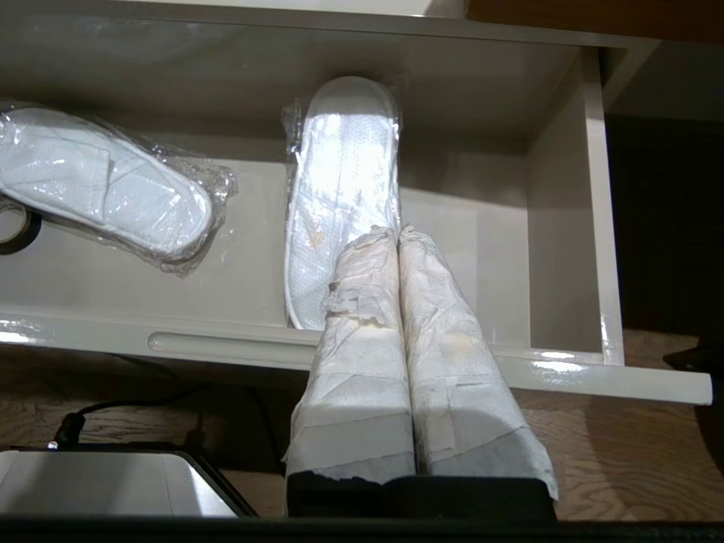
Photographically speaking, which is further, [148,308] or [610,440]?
[610,440]

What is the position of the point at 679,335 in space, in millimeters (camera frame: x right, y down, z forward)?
(539, 109, 834)

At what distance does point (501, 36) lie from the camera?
0.326 metres

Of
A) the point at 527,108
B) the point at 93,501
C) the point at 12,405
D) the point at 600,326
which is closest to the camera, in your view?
the point at 600,326

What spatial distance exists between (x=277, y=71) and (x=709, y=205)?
87.3cm

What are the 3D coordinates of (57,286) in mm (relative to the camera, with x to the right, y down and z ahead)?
(-306, 15, 480)

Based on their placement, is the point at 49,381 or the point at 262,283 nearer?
the point at 262,283

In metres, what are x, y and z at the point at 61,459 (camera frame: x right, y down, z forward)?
(-0.389, 0.243, 0.615)

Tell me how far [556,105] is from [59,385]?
0.868 m

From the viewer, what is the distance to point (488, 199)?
0.484m

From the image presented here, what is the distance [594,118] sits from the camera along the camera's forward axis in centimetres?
34.5

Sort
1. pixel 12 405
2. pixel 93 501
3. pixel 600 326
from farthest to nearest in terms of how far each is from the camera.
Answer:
pixel 12 405 → pixel 93 501 → pixel 600 326

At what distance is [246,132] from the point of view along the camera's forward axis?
0.515 metres

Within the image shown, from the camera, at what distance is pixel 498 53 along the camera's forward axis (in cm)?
35.7

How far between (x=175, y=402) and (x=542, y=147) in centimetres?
69.0

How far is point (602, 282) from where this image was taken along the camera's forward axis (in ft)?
1.042

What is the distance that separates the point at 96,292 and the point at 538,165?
17.41 inches

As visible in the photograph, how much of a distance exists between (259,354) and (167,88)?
1.034 feet

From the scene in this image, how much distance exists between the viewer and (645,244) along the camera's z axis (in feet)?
2.895

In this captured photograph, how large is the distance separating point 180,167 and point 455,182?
278 mm

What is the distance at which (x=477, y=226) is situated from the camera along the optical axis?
18.81 inches

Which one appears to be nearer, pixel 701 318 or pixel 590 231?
pixel 590 231

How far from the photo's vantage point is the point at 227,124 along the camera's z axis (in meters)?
0.508
